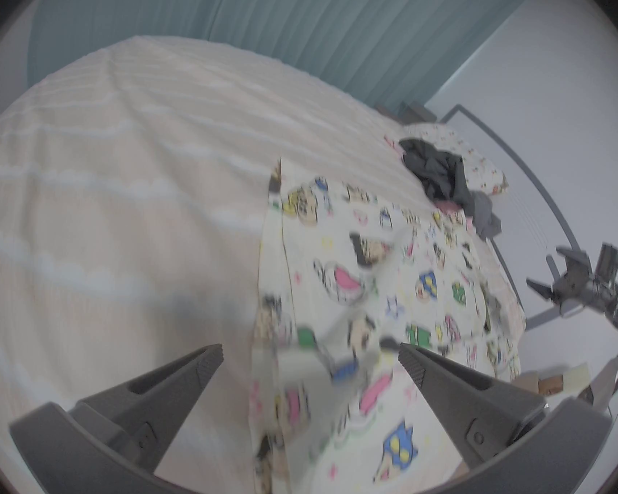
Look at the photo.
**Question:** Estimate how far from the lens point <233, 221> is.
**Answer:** 0.147 m

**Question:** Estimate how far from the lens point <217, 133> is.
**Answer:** 0.195 m

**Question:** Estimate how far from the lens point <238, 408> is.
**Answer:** 0.080 m

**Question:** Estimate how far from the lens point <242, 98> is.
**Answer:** 0.272 m

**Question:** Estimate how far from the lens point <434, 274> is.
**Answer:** 0.244 m

